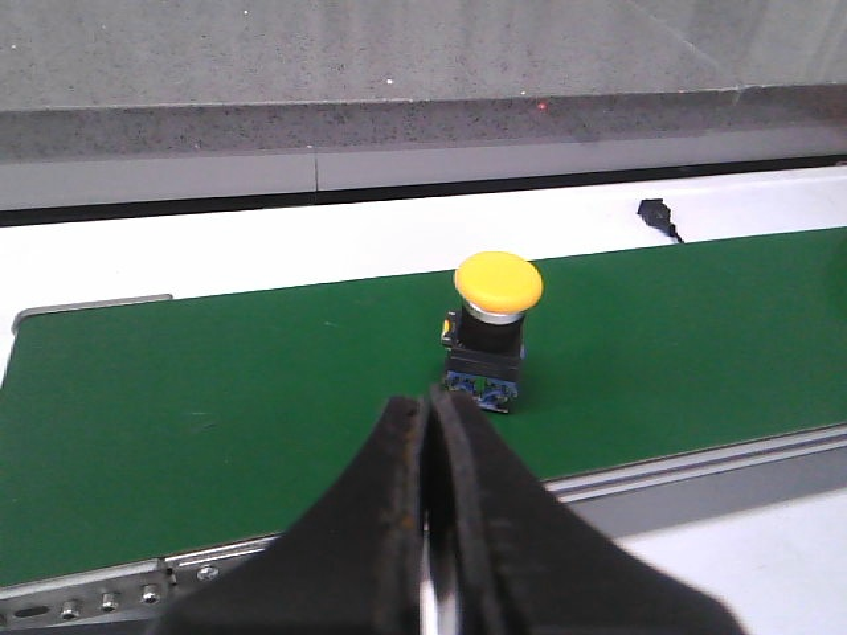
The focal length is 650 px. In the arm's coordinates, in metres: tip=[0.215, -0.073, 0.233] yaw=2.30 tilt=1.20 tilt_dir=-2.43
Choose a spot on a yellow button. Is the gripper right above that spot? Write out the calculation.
Yellow button: pixel (499, 281)
Spot straight below the gripper: below the image
Gap right in the image ≈ 0.042 m
Gap up in the image ≈ 0.153 m
Image right, in the arm's axes = (cos(yaw), sin(yaw)) = (cos(2.30), sin(2.30)) = (-0.666, 0.746)
Image up, in the arm's axes = (-sin(yaw), cos(yaw)) = (-0.746, -0.666)
Move = gap right · image right + gap up · image up = 0.042 · (-0.666, 0.746) + 0.153 · (-0.746, -0.666) = (-0.142, -0.071) m
Target = tip + move = (0.215, -0.073) + (-0.142, -0.071) = (0.073, -0.144) m
Distance to move = √((-0.142)² + (-0.071)²) = 0.159 m
Lined up (within 0.02 m)? 0.159 ≥ 0.02, so no
